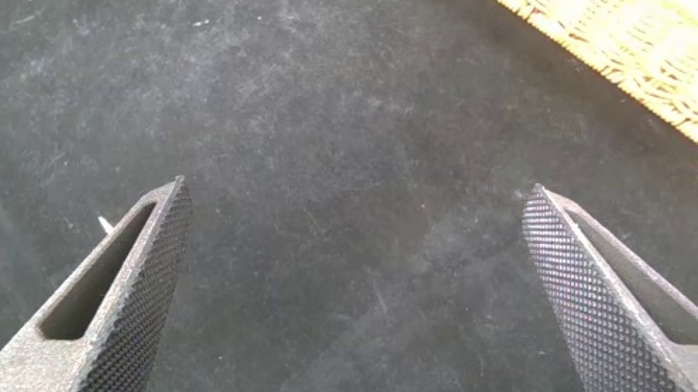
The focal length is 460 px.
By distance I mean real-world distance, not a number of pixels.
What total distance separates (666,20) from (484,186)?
0.117m

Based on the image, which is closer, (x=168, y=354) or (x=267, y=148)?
(x=168, y=354)

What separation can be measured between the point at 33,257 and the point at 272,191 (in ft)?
0.472

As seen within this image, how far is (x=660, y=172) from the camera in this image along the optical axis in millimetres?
270

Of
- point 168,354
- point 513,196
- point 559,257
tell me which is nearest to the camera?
point 559,257

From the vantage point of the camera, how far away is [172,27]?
30.5cm

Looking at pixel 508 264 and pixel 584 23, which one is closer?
pixel 508 264

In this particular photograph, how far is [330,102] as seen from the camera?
28.5 centimetres

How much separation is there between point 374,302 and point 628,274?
0.512 feet

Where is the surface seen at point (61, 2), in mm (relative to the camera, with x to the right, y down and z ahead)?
(-202, -136, 314)

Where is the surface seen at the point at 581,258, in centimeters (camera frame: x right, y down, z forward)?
(5.3, 1.5, 10.7)

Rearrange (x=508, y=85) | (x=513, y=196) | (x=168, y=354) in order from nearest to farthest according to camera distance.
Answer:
(x=168, y=354) → (x=513, y=196) → (x=508, y=85)

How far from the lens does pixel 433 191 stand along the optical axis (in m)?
0.265

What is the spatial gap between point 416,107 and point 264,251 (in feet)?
0.411

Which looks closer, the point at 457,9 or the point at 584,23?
the point at 584,23

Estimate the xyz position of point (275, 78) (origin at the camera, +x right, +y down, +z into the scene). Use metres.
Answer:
(-0.047, -0.074, 0.291)

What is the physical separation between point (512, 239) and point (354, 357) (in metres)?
0.107

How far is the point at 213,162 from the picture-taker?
0.894 ft

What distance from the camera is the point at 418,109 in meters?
0.283

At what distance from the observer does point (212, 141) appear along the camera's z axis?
277mm

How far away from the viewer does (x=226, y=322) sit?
0.241 metres

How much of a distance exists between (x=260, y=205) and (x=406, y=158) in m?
0.089

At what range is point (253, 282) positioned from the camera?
9.77 inches
